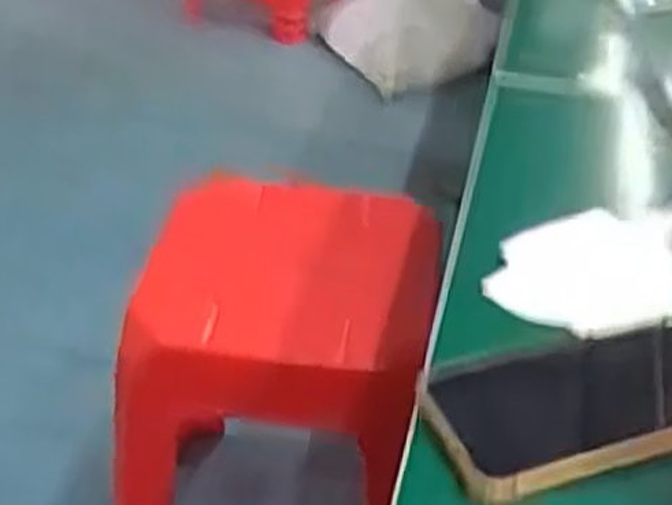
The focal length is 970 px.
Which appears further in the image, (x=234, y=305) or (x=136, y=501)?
(x=234, y=305)

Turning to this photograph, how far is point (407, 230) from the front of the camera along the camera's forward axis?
1.05 meters

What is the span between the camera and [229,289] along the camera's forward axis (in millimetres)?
1111

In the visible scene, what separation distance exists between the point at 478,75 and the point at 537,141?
1.49 meters

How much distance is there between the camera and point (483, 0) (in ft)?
9.22

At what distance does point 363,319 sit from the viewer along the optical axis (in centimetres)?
109.3

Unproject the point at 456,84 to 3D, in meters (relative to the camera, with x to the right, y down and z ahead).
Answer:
(0.279, -0.390, 2.223)

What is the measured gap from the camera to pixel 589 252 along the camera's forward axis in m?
0.53

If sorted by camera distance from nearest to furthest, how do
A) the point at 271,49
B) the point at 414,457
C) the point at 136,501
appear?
1. the point at 414,457
2. the point at 136,501
3. the point at 271,49

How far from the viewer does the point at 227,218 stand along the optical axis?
110.1 centimetres

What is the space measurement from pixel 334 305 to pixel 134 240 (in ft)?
4.40

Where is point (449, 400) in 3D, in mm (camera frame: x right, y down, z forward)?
(51, 66, 431)

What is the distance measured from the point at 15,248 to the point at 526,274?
2.06 meters

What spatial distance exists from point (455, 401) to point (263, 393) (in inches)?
17.32

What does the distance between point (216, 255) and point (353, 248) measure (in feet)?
0.52

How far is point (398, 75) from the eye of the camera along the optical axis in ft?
8.67

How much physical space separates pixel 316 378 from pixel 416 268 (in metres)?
0.25

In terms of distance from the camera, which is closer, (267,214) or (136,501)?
(136,501)

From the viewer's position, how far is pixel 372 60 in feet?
8.40

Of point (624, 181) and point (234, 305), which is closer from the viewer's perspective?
point (624, 181)

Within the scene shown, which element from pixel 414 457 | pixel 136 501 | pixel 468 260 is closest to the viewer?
pixel 414 457

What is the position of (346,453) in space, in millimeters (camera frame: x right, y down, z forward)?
(14, 247, 1189)

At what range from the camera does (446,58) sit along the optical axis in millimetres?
2426
